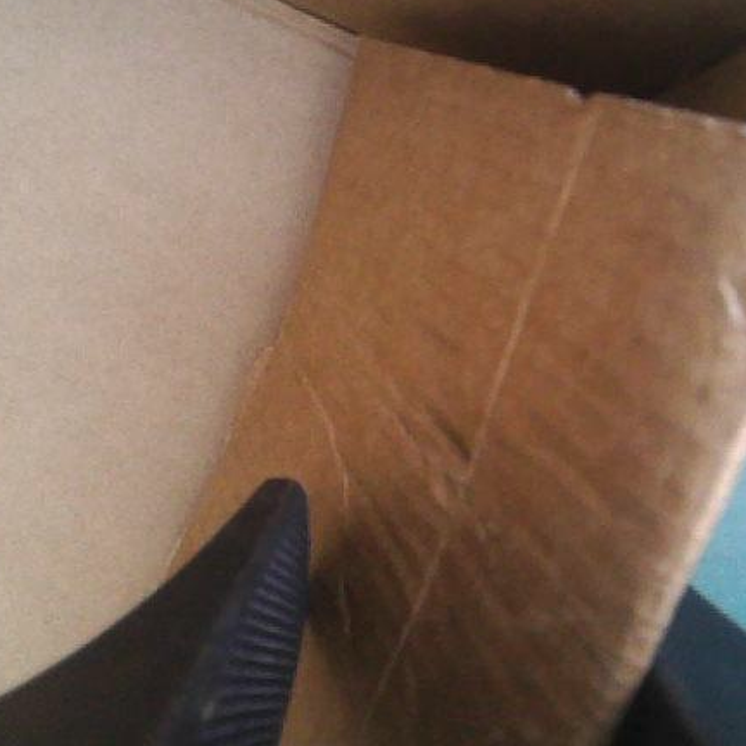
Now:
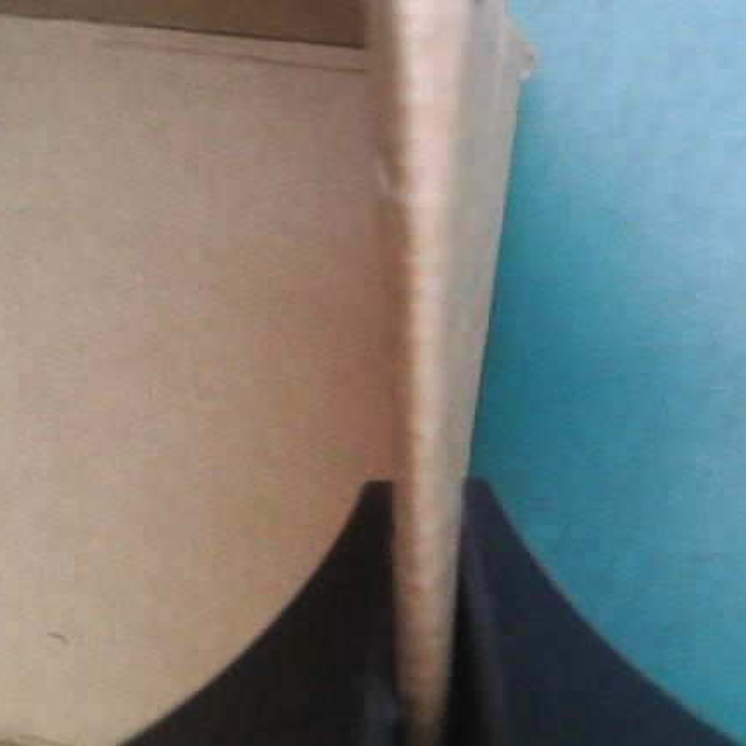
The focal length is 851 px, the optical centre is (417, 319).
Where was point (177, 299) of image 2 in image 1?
[186, 258]
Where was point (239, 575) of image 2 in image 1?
hidden
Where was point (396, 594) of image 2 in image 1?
on the gripper
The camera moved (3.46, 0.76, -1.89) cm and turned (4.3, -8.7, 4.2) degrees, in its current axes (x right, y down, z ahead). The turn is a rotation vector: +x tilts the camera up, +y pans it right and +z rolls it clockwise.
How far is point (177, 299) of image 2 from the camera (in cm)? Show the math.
Match in image 1: (186, 258)
Lens distortion: small
Corrected for the turn = (186, 258) rotated by (-4.3, 8.7, -4.2) degrees = (319, 335)
Disparity in x = 319 − 177 = 142 px
Pixels from centre = 319 − 417 = -98 px
Depth = (focal length × move right − pixels from centre × move ahead) ÷ disparity = (851 × 3.46 − (-98) × (-1.89)) ÷ 142 = (2944.46 − 185.22) ÷ 142 = 2759.24 ÷ 142 = 19.4 cm
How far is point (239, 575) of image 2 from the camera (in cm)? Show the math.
Match in image 1: hidden, so can't triangulate
Depth ≈ 20.5 cm
